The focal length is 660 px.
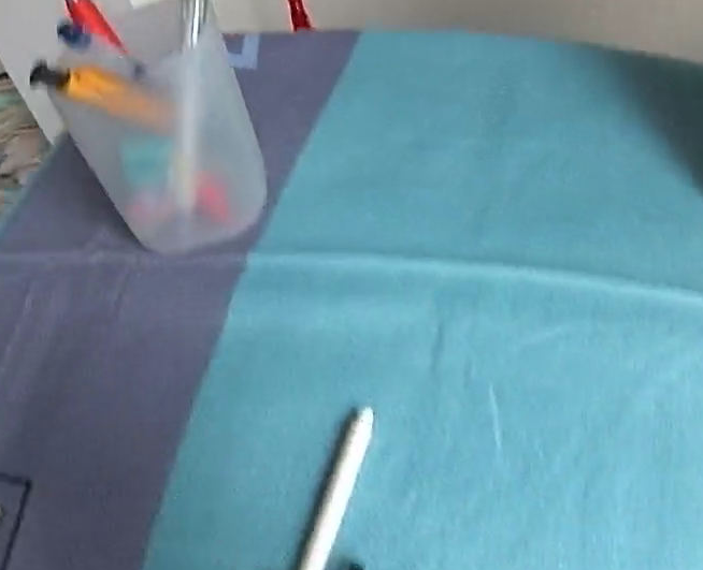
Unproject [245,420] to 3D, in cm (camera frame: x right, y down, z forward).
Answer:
(-3.9, 4.8, 23.5)

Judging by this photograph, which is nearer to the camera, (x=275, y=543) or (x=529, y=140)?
(x=275, y=543)

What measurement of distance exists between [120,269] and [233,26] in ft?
1.543

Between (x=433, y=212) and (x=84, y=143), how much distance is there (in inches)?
5.87

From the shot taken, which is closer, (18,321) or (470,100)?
(18,321)

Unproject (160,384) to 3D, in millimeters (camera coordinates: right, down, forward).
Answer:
(-76, 37, 253)

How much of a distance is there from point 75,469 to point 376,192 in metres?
0.171

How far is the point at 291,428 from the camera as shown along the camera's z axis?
9.03 inches

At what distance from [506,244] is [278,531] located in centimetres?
14.2

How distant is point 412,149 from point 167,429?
16.7cm

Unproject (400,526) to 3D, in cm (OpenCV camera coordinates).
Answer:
(1.5, 7.6, 20.0)

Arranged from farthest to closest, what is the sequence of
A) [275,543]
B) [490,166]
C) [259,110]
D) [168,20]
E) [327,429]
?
[259,110] → [490,166] → [168,20] → [327,429] → [275,543]

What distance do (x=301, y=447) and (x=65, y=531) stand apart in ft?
0.321

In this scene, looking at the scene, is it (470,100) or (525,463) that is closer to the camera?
(525,463)

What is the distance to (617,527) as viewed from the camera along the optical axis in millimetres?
185

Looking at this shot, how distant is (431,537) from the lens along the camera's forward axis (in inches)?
7.70

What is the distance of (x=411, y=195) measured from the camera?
0.950ft

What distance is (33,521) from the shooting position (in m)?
0.227

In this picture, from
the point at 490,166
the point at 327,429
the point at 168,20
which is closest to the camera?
the point at 327,429

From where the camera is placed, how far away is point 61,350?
276 mm

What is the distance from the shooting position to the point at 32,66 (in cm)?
70.6

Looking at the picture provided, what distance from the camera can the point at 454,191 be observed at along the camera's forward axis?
286 millimetres

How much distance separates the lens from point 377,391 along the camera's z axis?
232 mm
